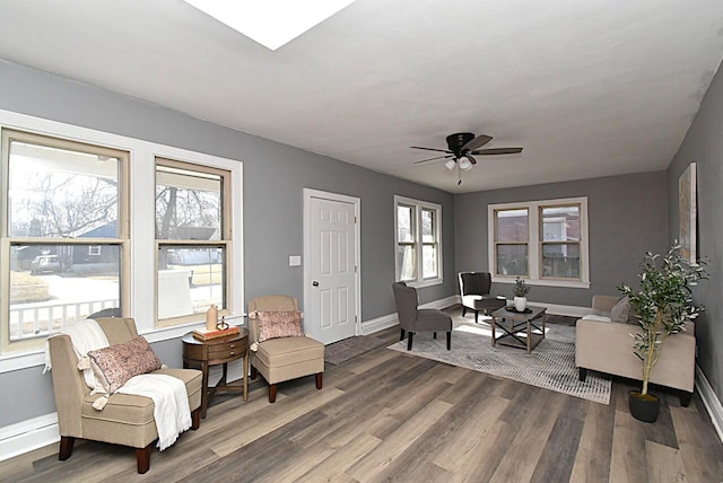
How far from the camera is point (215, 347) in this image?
2.74 metres

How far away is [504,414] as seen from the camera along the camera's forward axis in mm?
2730

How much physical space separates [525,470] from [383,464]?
2.90 feet

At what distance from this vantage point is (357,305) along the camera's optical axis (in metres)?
5.05

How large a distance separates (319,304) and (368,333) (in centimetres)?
116

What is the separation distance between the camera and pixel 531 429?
8.22 feet

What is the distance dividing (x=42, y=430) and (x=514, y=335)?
4.96 m

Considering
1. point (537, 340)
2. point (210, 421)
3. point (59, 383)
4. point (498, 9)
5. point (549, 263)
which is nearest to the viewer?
point (498, 9)

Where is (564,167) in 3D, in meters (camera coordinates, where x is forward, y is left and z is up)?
(5.30, -3.26, 1.19)

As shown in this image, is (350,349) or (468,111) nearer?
(468,111)

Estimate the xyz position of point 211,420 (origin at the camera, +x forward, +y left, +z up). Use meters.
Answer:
(2.66, 1.21, -1.45)

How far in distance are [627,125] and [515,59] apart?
2180mm

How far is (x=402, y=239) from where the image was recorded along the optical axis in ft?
20.5

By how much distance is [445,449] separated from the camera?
227 cm

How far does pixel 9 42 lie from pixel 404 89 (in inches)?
102

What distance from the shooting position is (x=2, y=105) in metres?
2.21

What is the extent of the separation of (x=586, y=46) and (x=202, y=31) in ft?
7.72

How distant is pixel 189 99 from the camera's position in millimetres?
2840

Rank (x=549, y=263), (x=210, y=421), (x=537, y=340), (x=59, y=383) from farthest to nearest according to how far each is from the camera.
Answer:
(x=549, y=263)
(x=537, y=340)
(x=210, y=421)
(x=59, y=383)

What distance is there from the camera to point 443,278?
727 centimetres

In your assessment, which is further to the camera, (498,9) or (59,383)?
(59,383)

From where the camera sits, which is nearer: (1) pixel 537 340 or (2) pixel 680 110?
(2) pixel 680 110

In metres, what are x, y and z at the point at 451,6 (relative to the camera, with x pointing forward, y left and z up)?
(1.71, -0.47, 1.23)
